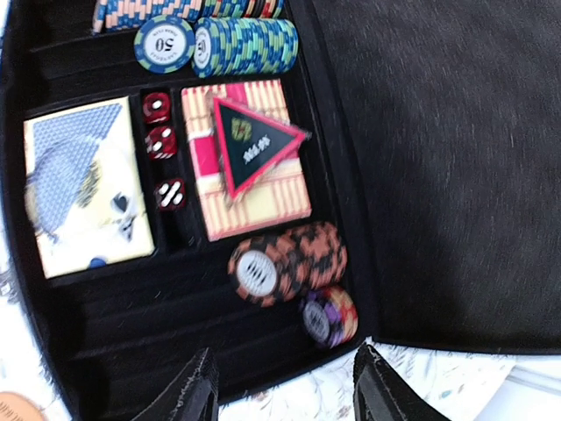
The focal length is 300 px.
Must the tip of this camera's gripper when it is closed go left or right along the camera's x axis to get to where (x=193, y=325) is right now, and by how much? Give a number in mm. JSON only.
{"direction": "left", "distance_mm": 57}

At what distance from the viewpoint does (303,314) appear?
7.70 inches

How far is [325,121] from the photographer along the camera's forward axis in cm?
18.3

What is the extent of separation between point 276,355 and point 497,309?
5.60 inches

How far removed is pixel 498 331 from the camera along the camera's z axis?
0.14 metres

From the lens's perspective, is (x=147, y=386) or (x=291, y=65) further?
(x=291, y=65)

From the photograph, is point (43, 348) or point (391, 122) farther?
point (391, 122)

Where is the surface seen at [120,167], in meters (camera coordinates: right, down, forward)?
(-0.086, -0.022, 0.143)

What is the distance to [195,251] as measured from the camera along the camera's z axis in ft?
0.53

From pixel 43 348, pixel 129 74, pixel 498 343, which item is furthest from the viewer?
pixel 129 74

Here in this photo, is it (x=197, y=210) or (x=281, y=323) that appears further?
(x=281, y=323)

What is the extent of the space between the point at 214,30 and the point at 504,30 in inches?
6.42

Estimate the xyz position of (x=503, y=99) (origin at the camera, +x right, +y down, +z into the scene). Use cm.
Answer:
(11.4, -5.6, 11.7)

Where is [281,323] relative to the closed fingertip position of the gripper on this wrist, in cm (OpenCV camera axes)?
(-0.1, 2.6, 10.0)

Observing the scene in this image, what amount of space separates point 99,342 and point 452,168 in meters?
0.23

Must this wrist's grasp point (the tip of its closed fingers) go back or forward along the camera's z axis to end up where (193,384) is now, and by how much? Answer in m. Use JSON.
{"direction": "back", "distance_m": 0.025}

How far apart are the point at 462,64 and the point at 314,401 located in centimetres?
26.2

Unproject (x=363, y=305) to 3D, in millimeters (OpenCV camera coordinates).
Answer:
(54, 65, 188)

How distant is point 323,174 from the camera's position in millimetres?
183

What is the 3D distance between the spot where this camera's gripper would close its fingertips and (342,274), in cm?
9.6

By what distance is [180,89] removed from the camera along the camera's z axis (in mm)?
164

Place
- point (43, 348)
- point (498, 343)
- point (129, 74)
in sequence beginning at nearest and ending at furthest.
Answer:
point (43, 348), point (498, 343), point (129, 74)

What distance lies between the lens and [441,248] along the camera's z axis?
161 millimetres

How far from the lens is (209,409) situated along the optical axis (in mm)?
79

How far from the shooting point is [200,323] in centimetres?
17.3

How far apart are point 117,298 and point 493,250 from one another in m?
0.22

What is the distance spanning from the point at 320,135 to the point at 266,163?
0.04 meters
